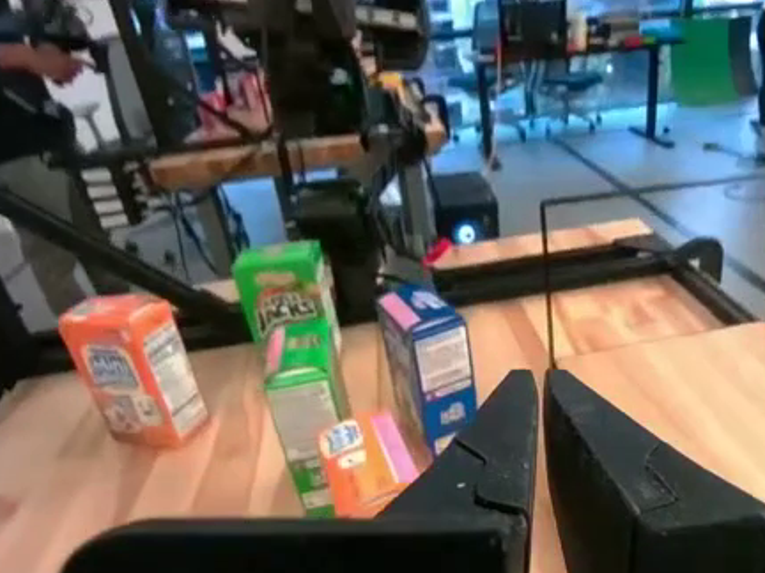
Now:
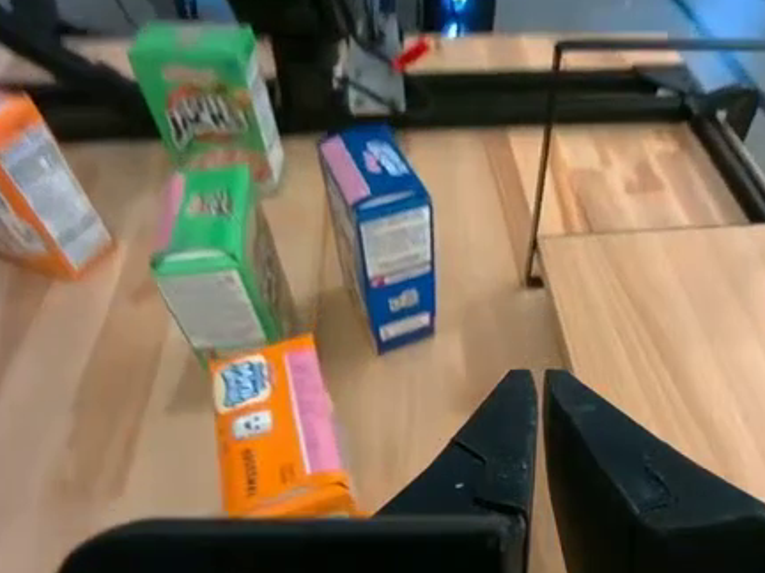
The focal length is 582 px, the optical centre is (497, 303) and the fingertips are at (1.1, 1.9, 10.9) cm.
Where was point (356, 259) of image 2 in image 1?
[413, 380]
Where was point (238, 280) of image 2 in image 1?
[327, 390]
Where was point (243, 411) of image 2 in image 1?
[344, 453]
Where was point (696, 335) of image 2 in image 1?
[700, 408]
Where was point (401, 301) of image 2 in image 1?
[450, 414]
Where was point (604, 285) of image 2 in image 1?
[614, 384]
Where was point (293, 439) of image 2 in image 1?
[384, 462]
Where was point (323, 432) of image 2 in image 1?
[405, 460]
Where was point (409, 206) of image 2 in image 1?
[450, 327]
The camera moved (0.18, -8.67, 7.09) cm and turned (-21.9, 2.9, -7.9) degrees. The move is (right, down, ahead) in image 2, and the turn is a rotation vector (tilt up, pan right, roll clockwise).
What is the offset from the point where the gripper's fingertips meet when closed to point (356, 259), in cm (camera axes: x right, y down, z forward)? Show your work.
Match in image 1: (413, 380)
Lens distortion: small
With the camera's turn undone = (413, 380) rotated by (21.9, -2.9, 7.9) degrees = (385, 139)
Shift in y = 139 − 259 = -120 px
Pixels from centre = 139 − 303 = -164 px
Depth = (focal length × move down − pixels from centre × move ahead) ÷ shift = (582 × (-8.67) − (-164) × 7.09) ÷ (-120) = (-5045.94 − (-1162.76)) ÷ (-120) = -3883.18 ÷ (-120) = 32.4 cm
Right of the camera = (x − centre x) × depth ÷ focal length = (356 − 497) × 32.4 ÷ 582 = -7.8 cm
Down from the camera = (y − centre y) × depth ÷ focal length = (259 − 303) × 32.4 ÷ 582 = -2.4 cm
Offset = (right, down, depth) − fingertips = (-7.8, -2.4, 32.4) − (1.1, 1.9, 10.9) = (-8.9, -4.3, 21.5) cm
Would the fingertips close on that exact spot? no
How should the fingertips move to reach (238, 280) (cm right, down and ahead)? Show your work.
Match in image 1: (327, 390)
Lens distortion: small
With the camera's turn undone = (327, 390) rotated by (21.9, -2.9, 7.9) degrees = (295, 137)
Shift in y = 137 − 280 = -143 px
Pixels from centre = 137 − 303 = -166 px
Depth = (focal length × move down − pixels from centre × move ahead) ÷ shift = (582 × (-8.67) − (-166) × 7.09) ÷ (-143) = (-5045.94 − (-1176.94)) ÷ (-143) = -3869 ÷ (-143) = 27.1 cm
Right of the camera = (x − centre x) × depth ÷ focal length = (238 − 497) × 27.1 ÷ 582 = -12.1 cm
Down from the camera = (y − centre y) × depth ÷ focal length = (280 − 303) × 27.1 ÷ 582 = -1.1 cm
Offset = (right, down, depth) − fingertips = (-12.1, -1.1, 27.1) − (1.1, 1.9, 10.9) = (-13.2, -3.0, 16.2) cm
Would the fingertips close on that exact spot? no
